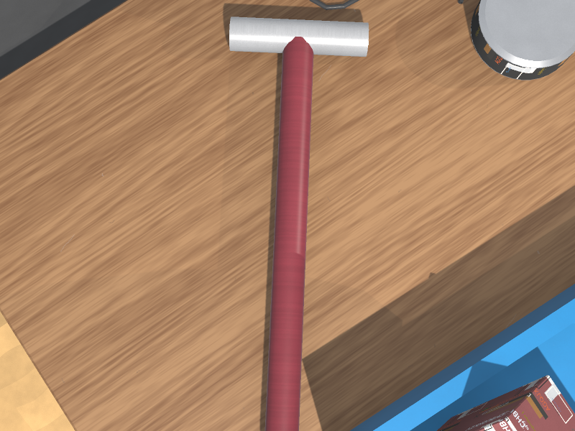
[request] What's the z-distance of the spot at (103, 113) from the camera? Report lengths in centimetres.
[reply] 64.2 cm
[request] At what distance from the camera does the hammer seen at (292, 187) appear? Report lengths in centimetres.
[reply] 60.6 cm
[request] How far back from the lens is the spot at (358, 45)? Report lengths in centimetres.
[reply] 63.0 cm
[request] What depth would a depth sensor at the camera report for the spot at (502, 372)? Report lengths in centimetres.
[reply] 60.3 cm
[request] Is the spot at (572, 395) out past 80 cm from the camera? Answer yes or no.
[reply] No
